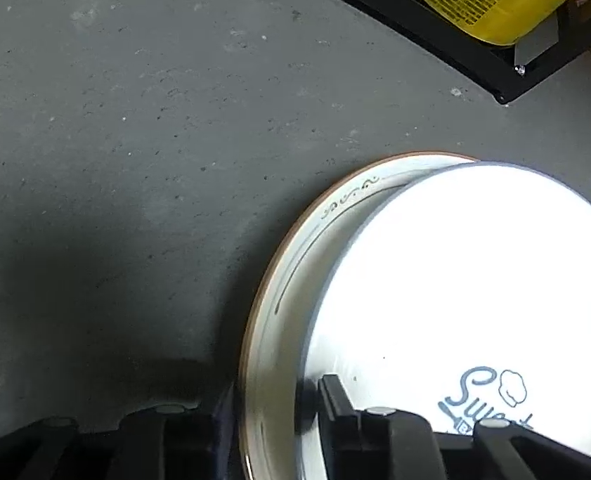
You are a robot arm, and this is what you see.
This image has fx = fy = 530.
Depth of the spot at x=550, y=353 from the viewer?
0.208 meters

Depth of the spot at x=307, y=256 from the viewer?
0.167 meters

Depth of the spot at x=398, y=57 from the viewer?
0.261 meters

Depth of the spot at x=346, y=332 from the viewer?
0.170 meters

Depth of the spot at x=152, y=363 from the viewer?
0.175 meters

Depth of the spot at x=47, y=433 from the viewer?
0.086 meters

